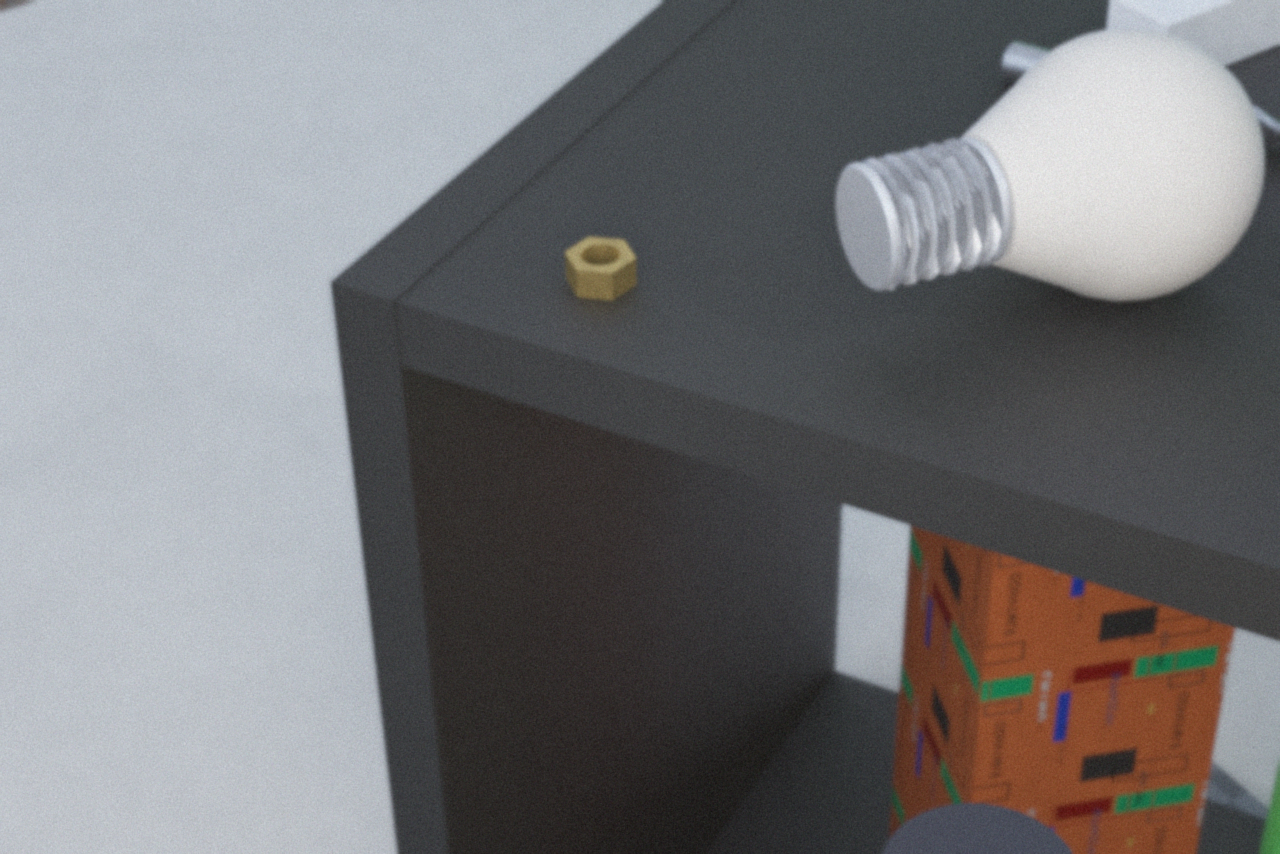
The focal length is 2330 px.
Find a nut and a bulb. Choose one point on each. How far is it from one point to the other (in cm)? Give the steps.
Nut: pixel (600, 268), depth: about 47.3 cm
Bulb: pixel (1073, 177), depth: about 43.9 cm
Offset in the image plane: about 9.1 cm
Depth offset = 47.3 - 43.9 = 3.4 cm
Straight-line distance = sqrt(offset in the image plane^2 + depth offset^2) = sqrt(9.1^2 + 3.4^2) = 9.7 cm
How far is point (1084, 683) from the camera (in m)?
0.624
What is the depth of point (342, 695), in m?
0.834
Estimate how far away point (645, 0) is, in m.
1.276
